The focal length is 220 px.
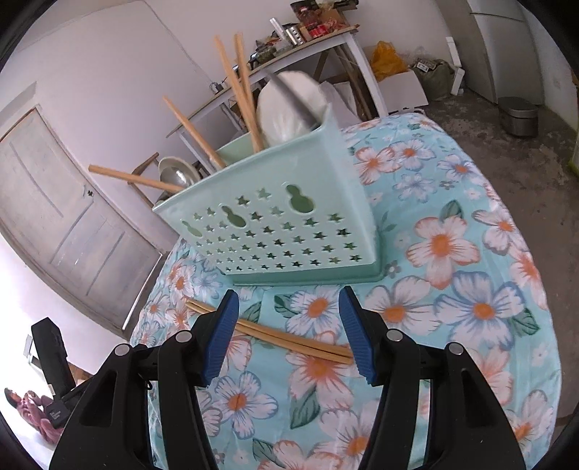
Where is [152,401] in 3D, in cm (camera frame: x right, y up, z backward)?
(-17.4, -20.9, -19.0)

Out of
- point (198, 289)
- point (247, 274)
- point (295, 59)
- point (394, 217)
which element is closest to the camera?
point (394, 217)

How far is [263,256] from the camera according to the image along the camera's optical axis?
20.2 centimetres

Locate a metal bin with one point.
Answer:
[518, 116]

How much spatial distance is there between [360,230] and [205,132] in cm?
227.3

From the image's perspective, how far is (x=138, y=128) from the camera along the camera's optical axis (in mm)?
1389

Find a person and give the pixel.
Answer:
[29, 409]

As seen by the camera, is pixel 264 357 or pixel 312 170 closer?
pixel 312 170

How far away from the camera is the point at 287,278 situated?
0.714ft

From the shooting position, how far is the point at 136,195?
1.417 m

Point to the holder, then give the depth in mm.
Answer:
[286, 224], 159 mm

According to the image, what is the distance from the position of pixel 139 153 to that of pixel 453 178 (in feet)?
6.417

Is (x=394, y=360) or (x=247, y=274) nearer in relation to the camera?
(x=394, y=360)

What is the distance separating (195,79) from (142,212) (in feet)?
5.297

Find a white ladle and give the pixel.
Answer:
(290, 105)

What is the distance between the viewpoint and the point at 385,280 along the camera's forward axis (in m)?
0.175

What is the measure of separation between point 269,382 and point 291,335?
0.048 m

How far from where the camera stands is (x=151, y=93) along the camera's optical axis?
4.748 ft

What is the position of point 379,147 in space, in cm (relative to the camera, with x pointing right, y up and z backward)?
(12.9, 12.9, -27.4)

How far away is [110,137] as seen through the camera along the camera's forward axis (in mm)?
1194

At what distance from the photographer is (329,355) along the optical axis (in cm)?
15.5

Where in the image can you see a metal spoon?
(177, 175)
